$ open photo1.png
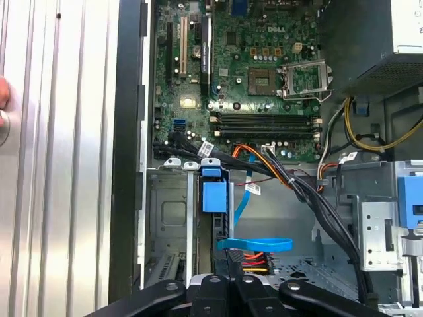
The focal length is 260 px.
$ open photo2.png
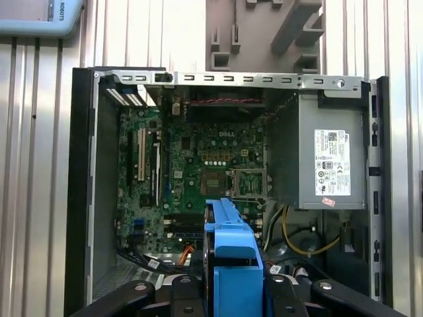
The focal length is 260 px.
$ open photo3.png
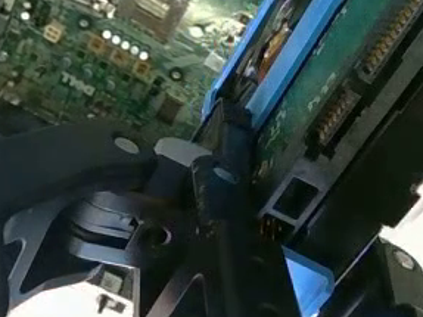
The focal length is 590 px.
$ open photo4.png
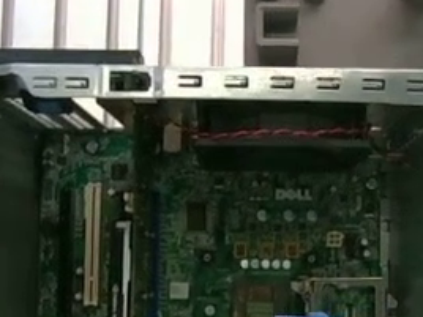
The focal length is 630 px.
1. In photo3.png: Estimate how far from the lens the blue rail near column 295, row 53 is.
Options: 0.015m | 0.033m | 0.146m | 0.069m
0.146m
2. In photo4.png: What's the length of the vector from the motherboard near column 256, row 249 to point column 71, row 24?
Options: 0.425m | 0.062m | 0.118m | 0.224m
0.224m
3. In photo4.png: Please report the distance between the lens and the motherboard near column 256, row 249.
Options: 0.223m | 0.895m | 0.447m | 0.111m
0.447m
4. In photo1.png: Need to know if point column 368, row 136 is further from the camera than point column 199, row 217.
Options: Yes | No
Yes
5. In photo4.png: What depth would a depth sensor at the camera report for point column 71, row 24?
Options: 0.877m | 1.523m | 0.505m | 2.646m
0.505m
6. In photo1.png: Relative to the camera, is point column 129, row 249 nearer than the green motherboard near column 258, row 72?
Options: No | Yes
Yes
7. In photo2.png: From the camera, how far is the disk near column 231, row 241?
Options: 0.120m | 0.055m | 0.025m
0.120m
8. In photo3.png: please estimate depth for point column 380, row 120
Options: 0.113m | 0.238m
0.113m
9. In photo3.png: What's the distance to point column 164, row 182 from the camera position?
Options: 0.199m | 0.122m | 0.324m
0.122m
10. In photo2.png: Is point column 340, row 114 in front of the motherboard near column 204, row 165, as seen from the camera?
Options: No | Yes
Yes
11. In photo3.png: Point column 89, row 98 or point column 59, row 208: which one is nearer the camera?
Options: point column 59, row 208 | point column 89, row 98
point column 59, row 208
